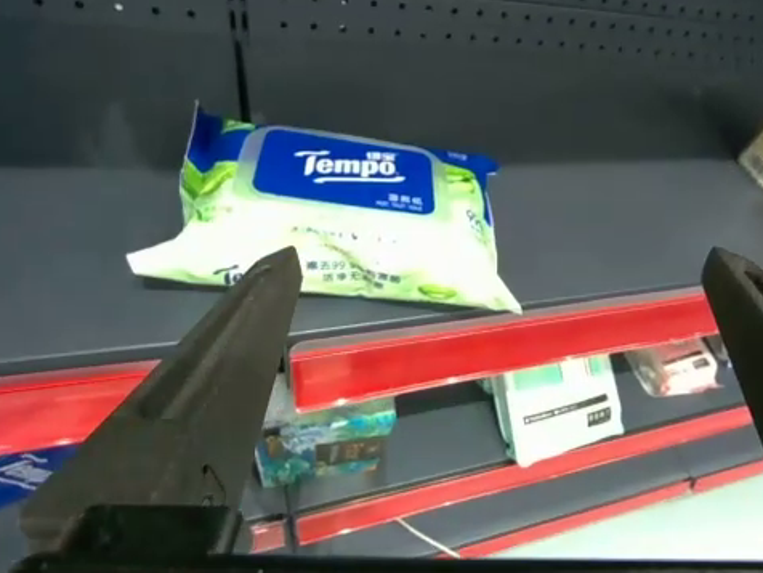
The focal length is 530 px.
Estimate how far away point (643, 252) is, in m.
0.406
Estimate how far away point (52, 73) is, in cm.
35.7
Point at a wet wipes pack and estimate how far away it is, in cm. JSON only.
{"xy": [348, 212], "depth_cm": 27.7}
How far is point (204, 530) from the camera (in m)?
0.060
